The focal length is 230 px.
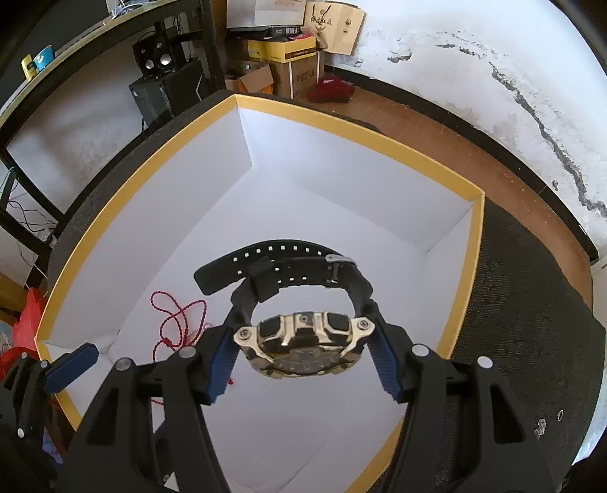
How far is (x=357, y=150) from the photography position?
17.1cm

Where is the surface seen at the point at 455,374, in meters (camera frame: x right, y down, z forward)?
(0.056, 0.047, 0.063)

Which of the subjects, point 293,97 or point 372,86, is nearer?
point 293,97

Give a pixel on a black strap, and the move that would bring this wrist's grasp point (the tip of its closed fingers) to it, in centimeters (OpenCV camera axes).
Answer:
[291,270], offset (-0.8, -2.5, -0.8)

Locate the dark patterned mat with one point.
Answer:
[524, 303]

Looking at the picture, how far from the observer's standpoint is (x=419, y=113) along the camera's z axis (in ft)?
3.664

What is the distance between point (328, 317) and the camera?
8.4 centimetres

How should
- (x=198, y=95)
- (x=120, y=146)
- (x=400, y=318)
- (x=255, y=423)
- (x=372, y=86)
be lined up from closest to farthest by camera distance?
(x=255, y=423) → (x=400, y=318) → (x=198, y=95) → (x=120, y=146) → (x=372, y=86)

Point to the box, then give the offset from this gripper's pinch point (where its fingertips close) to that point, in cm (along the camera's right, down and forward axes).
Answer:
(466,266), offset (9.6, -2.6, -1.5)

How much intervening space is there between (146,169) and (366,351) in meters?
0.241

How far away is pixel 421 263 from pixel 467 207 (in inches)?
3.34

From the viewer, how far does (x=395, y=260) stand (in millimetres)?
218

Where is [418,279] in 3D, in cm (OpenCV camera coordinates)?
(11.1, 3.1, 20.7)

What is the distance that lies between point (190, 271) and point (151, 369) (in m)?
0.163

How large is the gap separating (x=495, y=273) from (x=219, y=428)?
1.124ft

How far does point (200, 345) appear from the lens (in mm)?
80

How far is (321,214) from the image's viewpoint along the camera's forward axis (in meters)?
0.242

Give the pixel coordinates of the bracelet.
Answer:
(178, 322)

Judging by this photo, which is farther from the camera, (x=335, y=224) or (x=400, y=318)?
(x=335, y=224)

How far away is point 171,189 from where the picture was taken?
18.4 centimetres

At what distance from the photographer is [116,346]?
0.572 feet
